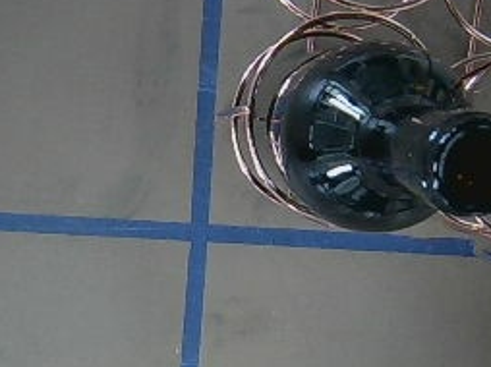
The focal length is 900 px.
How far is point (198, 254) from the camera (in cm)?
49.3
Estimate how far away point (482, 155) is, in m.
0.237
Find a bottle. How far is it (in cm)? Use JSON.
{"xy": [383, 143], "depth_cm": 29.7}
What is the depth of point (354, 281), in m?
0.498
